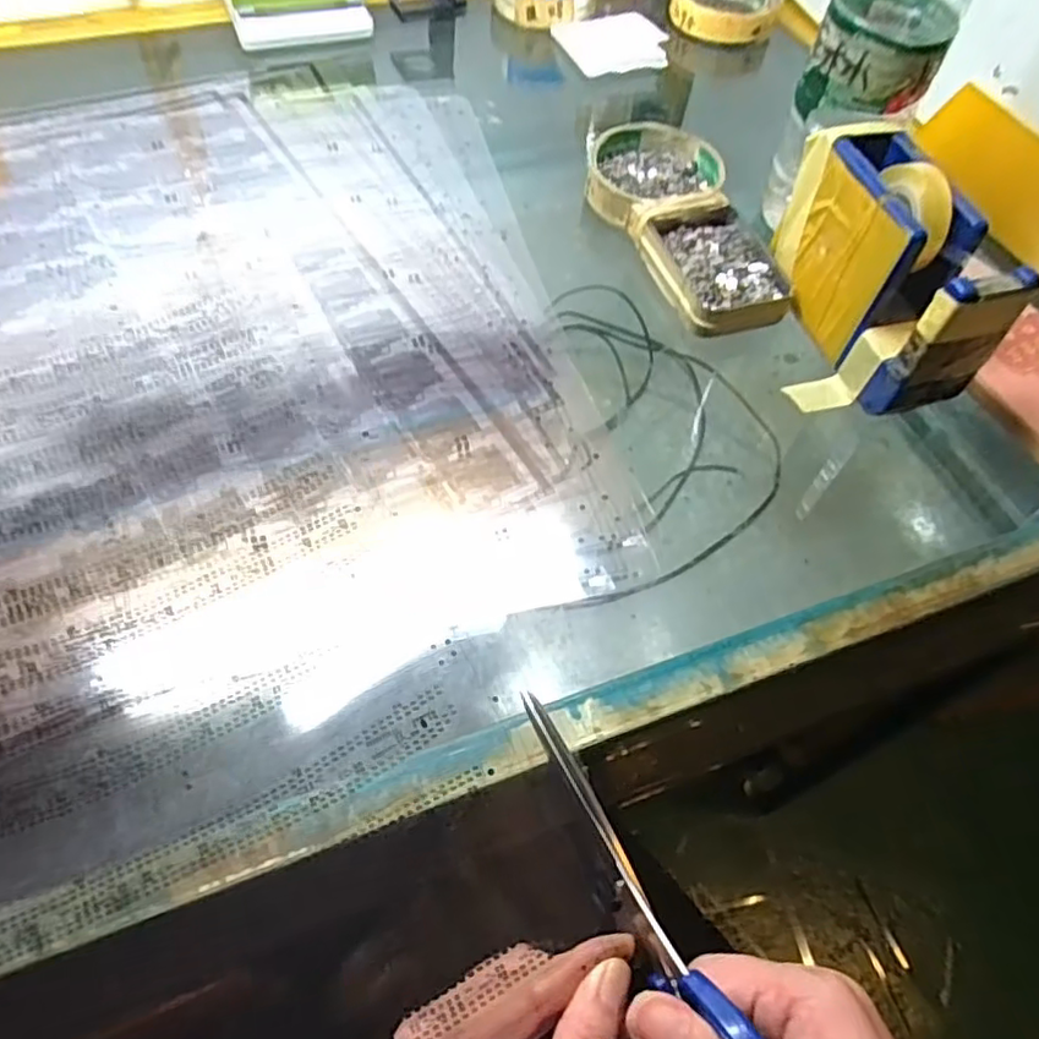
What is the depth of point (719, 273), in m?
0.418
